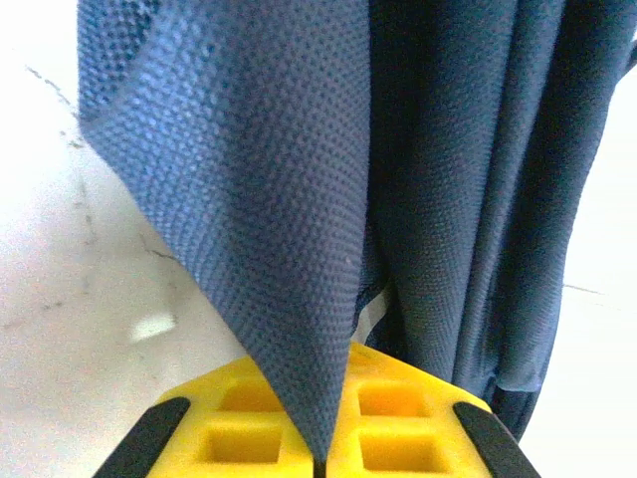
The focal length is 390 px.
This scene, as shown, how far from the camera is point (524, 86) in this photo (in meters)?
0.089

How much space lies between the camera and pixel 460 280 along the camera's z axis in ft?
0.334

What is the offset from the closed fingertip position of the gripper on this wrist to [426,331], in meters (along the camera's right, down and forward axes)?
(0.030, -0.003, 0.014)

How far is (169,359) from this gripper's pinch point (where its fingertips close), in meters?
0.040

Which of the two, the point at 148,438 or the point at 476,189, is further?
the point at 476,189

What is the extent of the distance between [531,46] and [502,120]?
1.6 centimetres

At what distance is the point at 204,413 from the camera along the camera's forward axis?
0.060 m

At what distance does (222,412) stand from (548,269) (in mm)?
111

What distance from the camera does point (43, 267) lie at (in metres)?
0.070

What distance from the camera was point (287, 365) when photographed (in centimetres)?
5.4

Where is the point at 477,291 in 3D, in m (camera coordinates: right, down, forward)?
(0.047, 0.016, 0.113)

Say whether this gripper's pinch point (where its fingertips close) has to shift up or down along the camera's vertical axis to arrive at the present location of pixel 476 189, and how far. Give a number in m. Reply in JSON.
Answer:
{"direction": "up", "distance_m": 0.041}

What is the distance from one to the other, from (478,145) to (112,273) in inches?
3.31

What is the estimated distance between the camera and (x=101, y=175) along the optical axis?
7.5 centimetres

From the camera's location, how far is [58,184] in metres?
0.069

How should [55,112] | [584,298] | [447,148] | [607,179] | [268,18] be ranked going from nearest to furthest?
[268,18] < [55,112] < [447,148] < [607,179] < [584,298]

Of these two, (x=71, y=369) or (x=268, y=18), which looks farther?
(x=71, y=369)

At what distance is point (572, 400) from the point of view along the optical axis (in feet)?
2.042

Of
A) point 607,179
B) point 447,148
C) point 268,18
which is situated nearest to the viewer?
point 268,18

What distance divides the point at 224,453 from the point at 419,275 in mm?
63

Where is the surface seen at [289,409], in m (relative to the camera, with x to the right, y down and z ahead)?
(-0.004, 0.025, 0.057)

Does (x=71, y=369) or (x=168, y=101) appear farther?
(x=71, y=369)

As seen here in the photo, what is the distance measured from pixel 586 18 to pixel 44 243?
0.436 ft

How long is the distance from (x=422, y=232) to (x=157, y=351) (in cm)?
7.2

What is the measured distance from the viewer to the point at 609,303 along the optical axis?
2.185 feet

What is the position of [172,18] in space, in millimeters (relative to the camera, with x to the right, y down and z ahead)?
(-15, -22, 39)

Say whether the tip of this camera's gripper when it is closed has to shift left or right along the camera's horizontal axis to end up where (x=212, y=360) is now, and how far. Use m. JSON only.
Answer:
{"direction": "left", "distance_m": 0.032}
